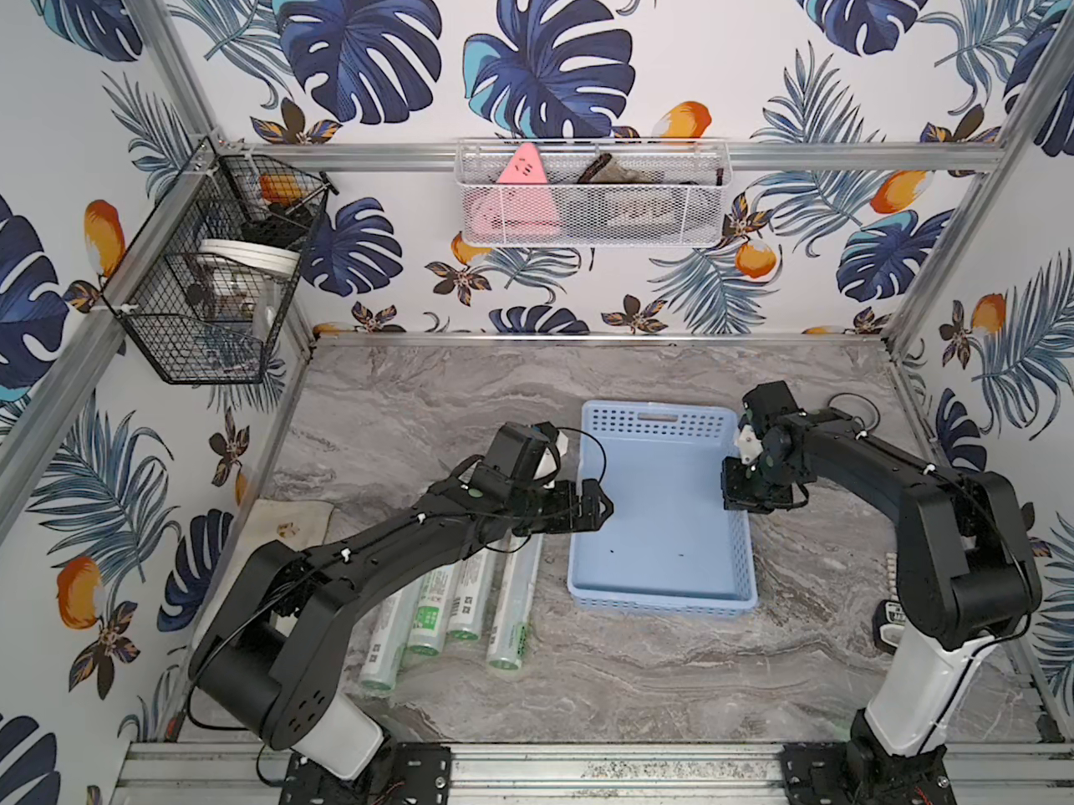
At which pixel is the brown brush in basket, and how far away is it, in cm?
(603, 170), 92.3 cm
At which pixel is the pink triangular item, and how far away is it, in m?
(526, 165), 0.900 m
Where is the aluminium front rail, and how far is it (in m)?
(1003, 787), 0.769 m
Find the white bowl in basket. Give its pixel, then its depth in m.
(268, 257), 0.815 m
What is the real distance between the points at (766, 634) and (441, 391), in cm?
68.1
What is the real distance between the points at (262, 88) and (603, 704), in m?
0.974
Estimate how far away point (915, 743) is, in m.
0.626
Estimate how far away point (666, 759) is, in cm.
78.2
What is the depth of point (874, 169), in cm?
99.6
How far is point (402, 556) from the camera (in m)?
0.541
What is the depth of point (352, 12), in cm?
81.2
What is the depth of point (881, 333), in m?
1.282
